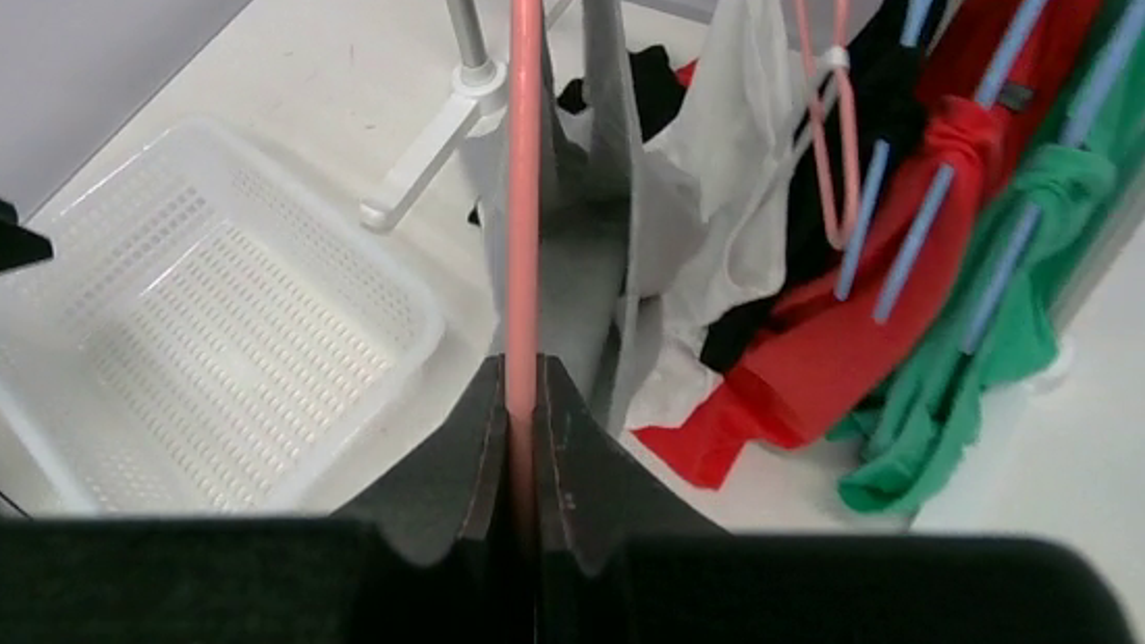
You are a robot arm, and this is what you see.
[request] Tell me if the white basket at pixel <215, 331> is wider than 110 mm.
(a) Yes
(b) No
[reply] (a)
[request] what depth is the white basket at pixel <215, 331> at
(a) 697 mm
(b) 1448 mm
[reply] (a)
